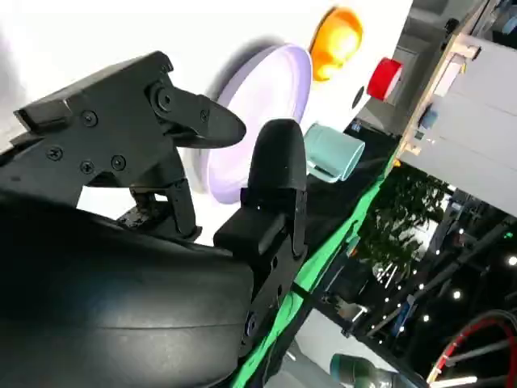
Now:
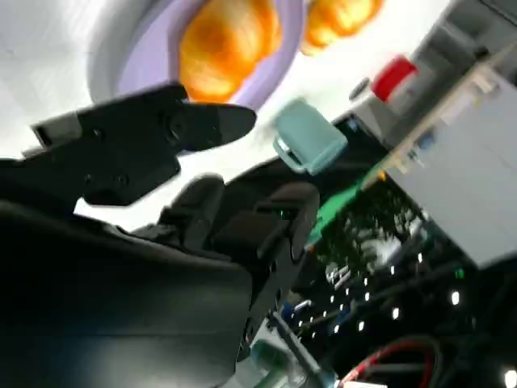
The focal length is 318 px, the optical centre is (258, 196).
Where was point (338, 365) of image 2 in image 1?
[418, 367]
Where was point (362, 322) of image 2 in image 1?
[426, 315]
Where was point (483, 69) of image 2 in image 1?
[460, 39]
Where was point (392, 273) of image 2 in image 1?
[438, 256]
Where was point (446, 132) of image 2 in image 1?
[443, 104]
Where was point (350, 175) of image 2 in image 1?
[371, 173]
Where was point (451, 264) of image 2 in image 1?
[497, 230]
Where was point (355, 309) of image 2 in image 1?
[413, 303]
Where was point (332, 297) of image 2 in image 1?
[386, 298]
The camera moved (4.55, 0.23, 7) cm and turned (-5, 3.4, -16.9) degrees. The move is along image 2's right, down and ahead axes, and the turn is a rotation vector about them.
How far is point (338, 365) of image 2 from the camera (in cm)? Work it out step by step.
Same point in image 1: (418, 367)
Lens distortion: small
Without the rotation = (418, 367) rotated by (5, -3.4, 16.9) degrees = (340, 363)
Shift in x = 340 - 338 = 2 px, too small to triangulate
Depth by eye ≈ 416.6 cm
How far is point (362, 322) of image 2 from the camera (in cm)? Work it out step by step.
Same point in image 1: (426, 315)
Lens distortion: small
Without the rotation = (426, 315) rotated by (5, -3.4, 16.9) degrees = (363, 320)
Shift in y = 320 - 322 = -2 px, too small to triangulate
Depth by eye ≈ 416.8 cm
